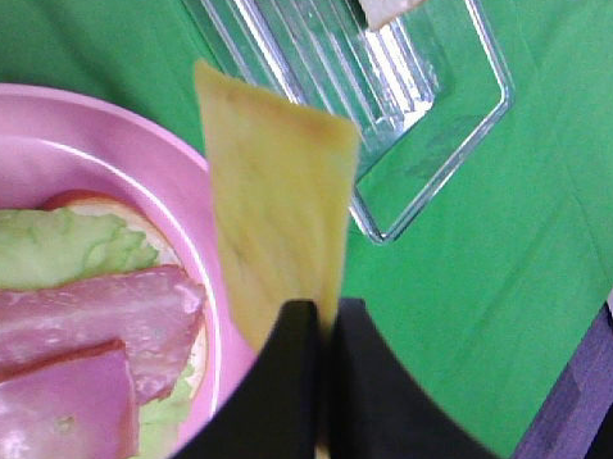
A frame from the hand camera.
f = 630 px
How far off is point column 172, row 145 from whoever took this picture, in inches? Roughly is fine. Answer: 9 in.
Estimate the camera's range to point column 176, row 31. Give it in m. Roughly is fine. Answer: 0.27 m.
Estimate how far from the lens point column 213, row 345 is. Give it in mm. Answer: 270 mm.
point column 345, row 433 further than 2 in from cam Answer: Yes.
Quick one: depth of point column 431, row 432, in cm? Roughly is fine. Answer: 8 cm.
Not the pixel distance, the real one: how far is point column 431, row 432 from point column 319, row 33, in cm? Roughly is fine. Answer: 27 cm.
